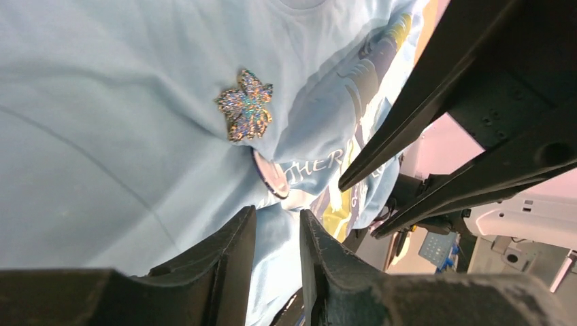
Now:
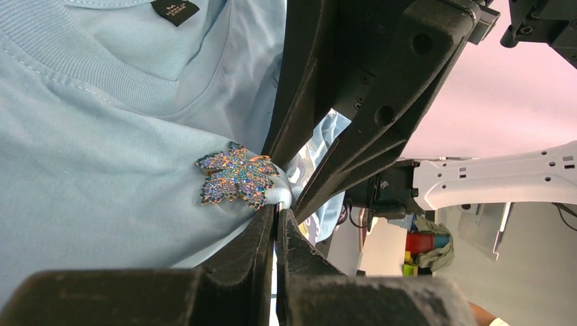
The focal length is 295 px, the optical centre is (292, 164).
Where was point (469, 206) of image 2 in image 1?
[517, 259]
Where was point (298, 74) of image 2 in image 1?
moved
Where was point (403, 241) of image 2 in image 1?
hidden
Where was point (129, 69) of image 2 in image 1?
out of view
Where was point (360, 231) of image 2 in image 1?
[388, 252]
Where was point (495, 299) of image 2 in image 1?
out of view
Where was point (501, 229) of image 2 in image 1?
[551, 291]
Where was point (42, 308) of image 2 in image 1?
on the gripper
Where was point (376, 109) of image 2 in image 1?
moved
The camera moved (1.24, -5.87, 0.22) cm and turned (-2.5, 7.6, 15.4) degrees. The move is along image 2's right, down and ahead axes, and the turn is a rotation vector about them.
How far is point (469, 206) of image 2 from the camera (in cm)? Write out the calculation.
Same point in image 1: (517, 259)
Lens distortion: small
With the camera's turn undone = (517, 259) rotated by (2.5, -7.6, -15.4) degrees = (473, 186)
Shift in y = 186 - 206 = -20 px
Pixels from centre = 186 - 164 = 22 px
Depth = (focal length × move down - pixels from centre × move ahead) / shift = (295 × (-5.87) - 22 × 0.22) / (-20) = (-1731.65 - 4.84) / (-20) = -1736.49 / (-20) = 86.8 cm
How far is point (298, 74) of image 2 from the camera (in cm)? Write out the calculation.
Same point in image 1: it moved, so can't triangulate
Depth by eye ≈ 14.4 cm
